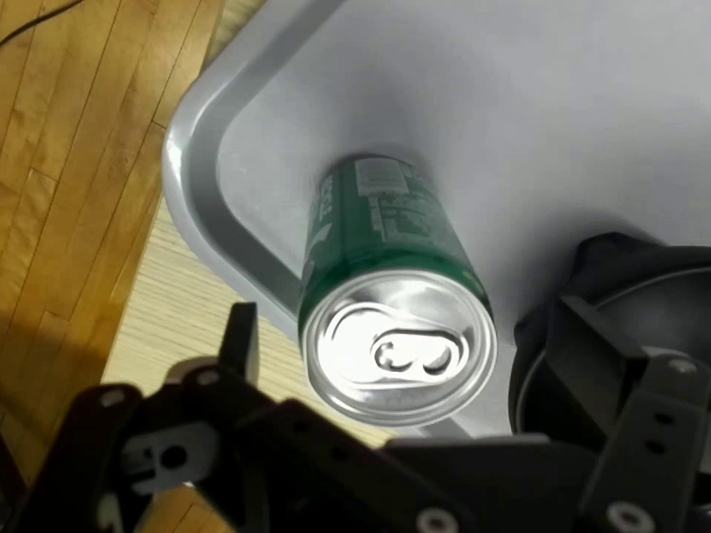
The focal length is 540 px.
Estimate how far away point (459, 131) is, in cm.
22.4
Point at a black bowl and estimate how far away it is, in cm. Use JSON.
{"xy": [705, 295], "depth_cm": 22.3}
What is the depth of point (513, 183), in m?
0.23
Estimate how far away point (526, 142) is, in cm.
22.4
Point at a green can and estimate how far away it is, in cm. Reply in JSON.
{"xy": [394, 215], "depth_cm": 16.5}
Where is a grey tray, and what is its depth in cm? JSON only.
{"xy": [563, 89], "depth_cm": 21.3}
